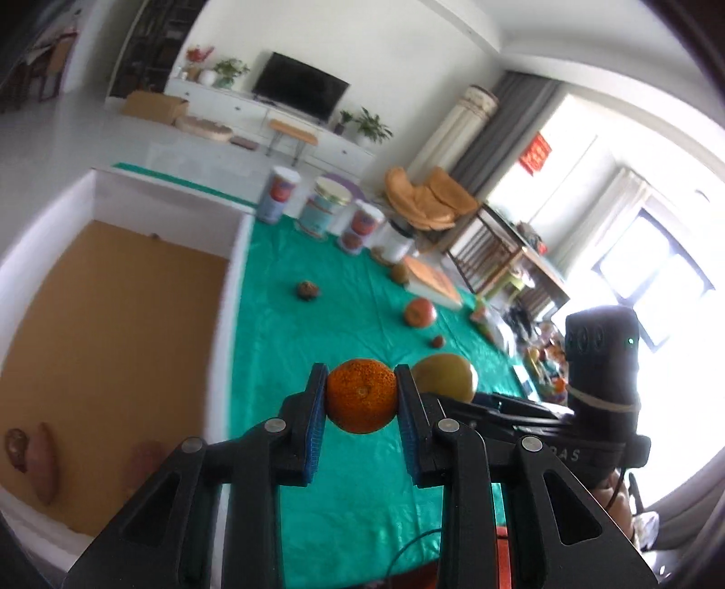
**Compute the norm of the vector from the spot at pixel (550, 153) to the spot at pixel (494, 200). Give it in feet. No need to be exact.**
3 feet

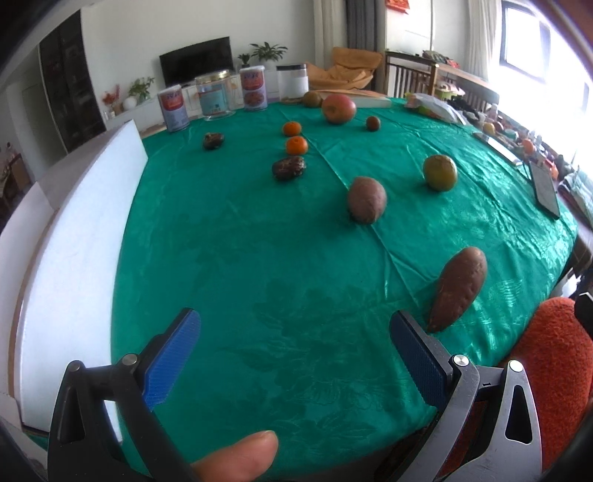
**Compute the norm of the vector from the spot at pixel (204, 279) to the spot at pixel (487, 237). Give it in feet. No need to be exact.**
1 foot

